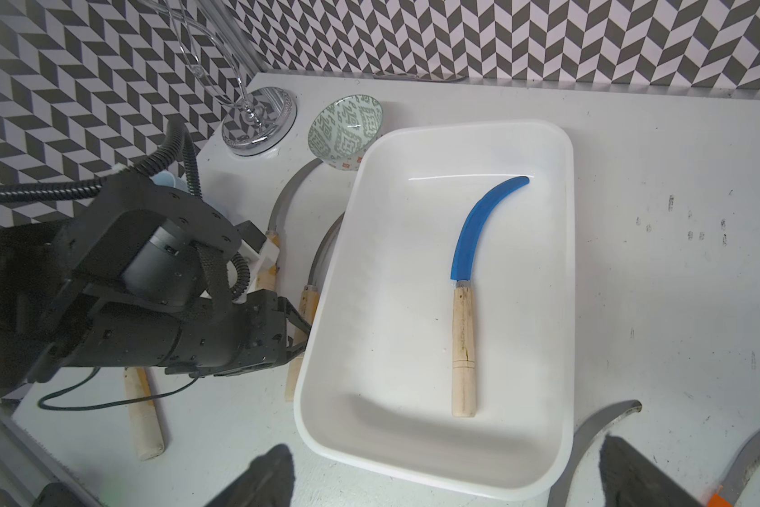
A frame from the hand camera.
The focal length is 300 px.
| the white storage box span | 355 mm. |
| the white storage box est. width | 244 mm. |
| d(the blue-bladed small sickle at pixel [464, 291], the white storage box at pixel [393, 328]) | 92 mm. |
